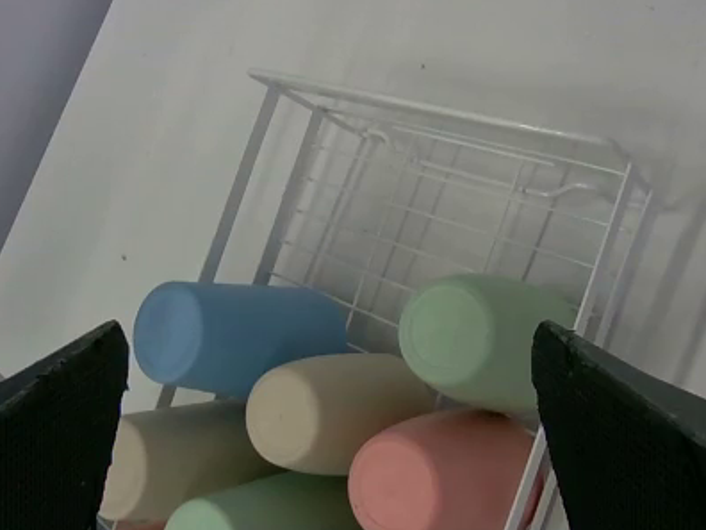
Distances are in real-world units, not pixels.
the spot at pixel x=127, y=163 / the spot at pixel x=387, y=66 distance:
31.9 cm
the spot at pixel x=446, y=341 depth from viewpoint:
33.5 cm
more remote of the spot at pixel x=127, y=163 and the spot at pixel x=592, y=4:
the spot at pixel x=127, y=163
